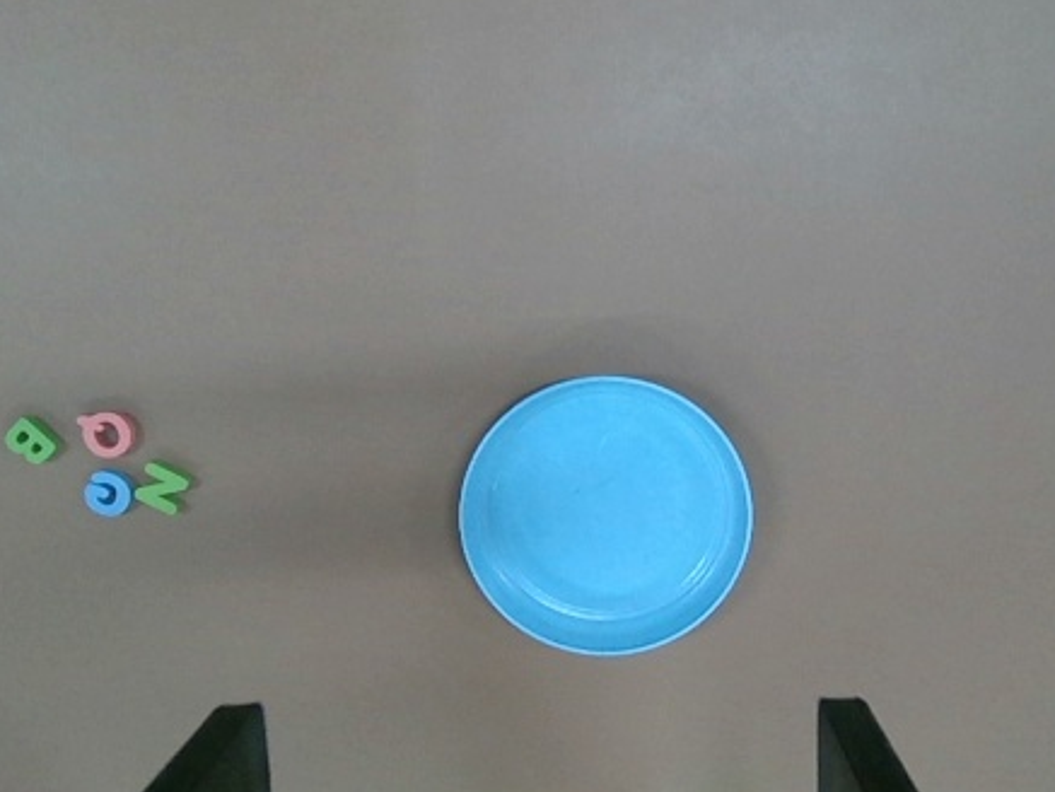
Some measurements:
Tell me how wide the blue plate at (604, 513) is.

Looks like 19.9 centimetres.

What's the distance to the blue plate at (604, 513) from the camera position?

64.8 centimetres, roughly.

